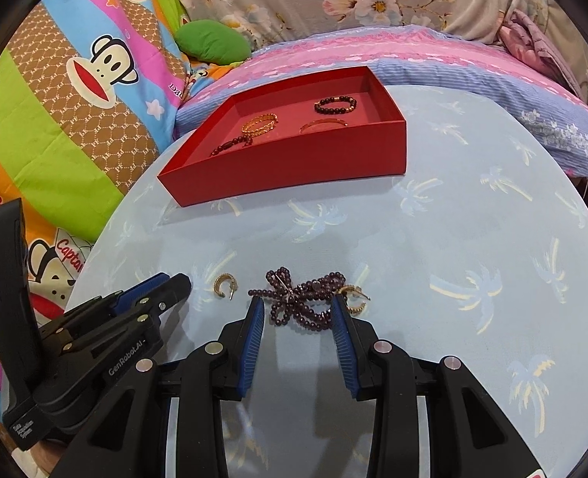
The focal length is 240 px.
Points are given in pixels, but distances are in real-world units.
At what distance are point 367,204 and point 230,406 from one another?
167 millimetres

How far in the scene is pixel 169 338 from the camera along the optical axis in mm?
151

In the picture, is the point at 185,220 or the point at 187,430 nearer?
the point at 187,430

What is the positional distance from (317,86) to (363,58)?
19.4 centimetres

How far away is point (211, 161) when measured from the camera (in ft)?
0.64

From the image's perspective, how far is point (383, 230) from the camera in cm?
15.4

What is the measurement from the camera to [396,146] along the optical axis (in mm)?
159

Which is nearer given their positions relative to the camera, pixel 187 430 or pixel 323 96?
pixel 187 430

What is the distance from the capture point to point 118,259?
23.7 cm

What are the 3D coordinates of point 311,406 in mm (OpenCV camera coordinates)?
(9, 87, 101)

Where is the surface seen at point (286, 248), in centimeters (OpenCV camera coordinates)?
(-0.5, 0.6, 17.0)

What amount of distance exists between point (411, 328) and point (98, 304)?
0.21m

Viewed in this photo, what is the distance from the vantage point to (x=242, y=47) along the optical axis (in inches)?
29.30

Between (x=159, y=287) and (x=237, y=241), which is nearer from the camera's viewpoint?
(x=159, y=287)

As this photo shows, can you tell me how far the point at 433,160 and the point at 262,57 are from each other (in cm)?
90.1

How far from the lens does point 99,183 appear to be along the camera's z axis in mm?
316

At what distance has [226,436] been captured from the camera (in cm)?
9.8
